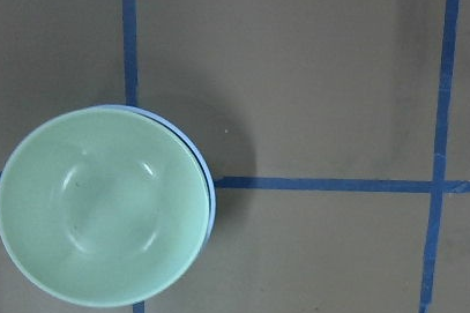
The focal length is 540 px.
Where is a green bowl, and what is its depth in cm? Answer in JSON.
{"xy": [105, 208], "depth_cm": 42.5}
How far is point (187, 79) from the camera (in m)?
0.42
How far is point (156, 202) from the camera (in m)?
0.43
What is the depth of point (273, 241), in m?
0.45
